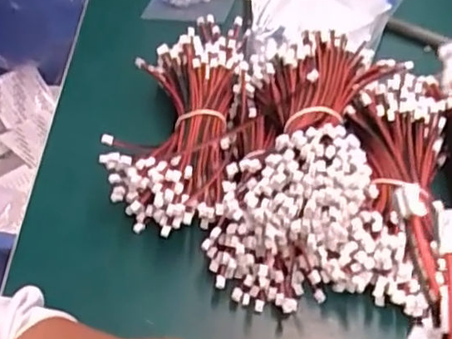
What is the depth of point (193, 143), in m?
0.464
